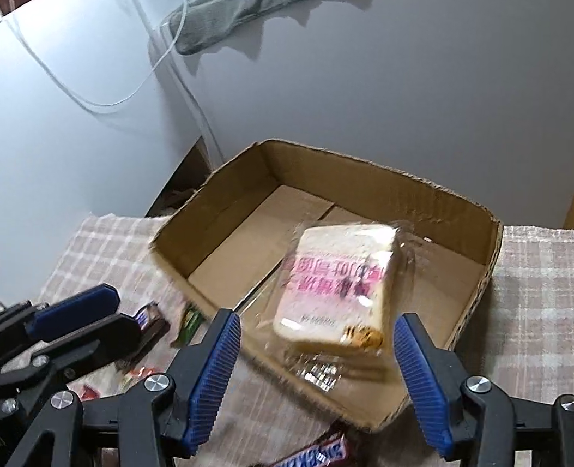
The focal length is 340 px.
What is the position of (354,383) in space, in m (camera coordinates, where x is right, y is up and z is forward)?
(0.046, -0.105, 0.215)

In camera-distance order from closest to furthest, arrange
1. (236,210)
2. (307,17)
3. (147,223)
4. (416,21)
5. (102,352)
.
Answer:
1. (102,352)
2. (236,210)
3. (147,223)
4. (416,21)
5. (307,17)

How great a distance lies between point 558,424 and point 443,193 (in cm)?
20.0

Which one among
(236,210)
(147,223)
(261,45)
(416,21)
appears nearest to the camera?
(236,210)

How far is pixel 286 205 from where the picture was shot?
35.6 centimetres

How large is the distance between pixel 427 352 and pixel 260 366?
190 millimetres

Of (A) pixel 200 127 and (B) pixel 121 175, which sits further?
(A) pixel 200 127

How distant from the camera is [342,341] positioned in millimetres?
202

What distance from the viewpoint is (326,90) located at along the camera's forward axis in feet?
2.128

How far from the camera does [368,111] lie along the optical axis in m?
0.654

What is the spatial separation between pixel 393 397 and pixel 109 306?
0.610 feet

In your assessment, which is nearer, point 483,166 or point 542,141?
point 542,141

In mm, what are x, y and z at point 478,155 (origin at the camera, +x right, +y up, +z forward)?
(416, 173, 636)

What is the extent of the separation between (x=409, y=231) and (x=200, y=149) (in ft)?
2.382

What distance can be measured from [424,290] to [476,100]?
505 millimetres

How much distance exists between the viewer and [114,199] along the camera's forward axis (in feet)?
2.013

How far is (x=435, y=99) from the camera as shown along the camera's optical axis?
0.579 meters

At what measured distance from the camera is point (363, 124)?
68.4cm

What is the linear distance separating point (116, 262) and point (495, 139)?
0.728m

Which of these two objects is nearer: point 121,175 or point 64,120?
point 64,120

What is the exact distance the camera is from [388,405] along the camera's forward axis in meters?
0.197

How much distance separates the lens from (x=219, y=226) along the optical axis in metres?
0.347

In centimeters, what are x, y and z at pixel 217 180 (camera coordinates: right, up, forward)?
(-7.1, 5.4, 33.4)
